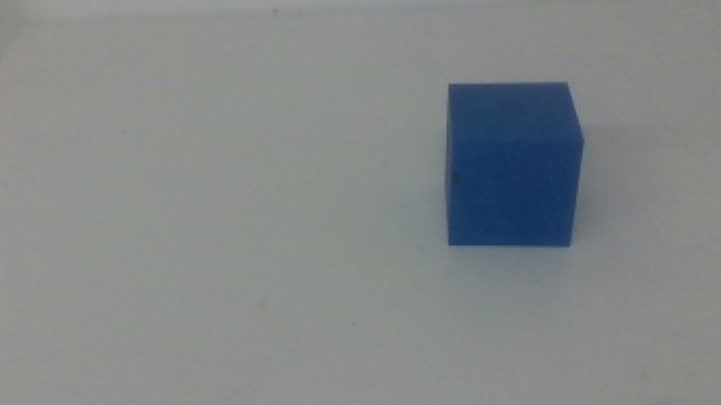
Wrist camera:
**Question:** How wide is the blue cube where the fingers would close on it?
**Answer:** My estimate is 0.05 m.

**Question:** What's the depth to the blue cube?
**Answer:** It's about 0.35 m away.

